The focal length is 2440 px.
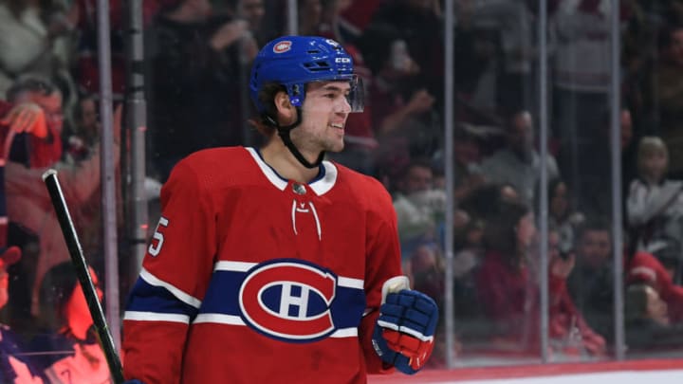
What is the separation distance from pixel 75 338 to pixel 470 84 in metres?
3.93

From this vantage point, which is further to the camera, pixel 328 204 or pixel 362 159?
pixel 362 159

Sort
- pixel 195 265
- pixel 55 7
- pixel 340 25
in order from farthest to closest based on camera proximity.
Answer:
pixel 340 25 → pixel 55 7 → pixel 195 265

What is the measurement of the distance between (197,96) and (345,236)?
6.96 metres

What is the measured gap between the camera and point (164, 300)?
218 inches

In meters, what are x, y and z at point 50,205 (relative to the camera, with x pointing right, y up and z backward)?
(-1.39, -0.06, -11.65)

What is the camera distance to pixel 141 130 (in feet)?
40.3

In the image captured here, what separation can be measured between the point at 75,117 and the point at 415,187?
3127mm

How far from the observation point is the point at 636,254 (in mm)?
16240

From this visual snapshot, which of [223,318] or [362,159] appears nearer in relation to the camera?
[223,318]

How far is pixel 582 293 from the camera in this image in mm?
15907

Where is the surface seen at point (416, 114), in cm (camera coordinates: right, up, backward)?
(45, 46, -1449)

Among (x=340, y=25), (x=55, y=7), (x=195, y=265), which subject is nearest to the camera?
(x=195, y=265)

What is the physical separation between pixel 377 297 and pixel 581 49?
32.5 feet

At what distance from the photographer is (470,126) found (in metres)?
14.9

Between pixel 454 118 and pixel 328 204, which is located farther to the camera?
pixel 454 118

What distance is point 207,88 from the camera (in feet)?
41.8

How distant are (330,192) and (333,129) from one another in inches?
6.6

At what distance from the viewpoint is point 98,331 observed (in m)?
5.93

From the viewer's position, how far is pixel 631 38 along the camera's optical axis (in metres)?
16.0

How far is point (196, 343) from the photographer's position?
18.6 ft

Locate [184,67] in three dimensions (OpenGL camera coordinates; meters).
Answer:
(-0.81, 0.64, -12.58)

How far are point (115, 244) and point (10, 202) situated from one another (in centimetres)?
79
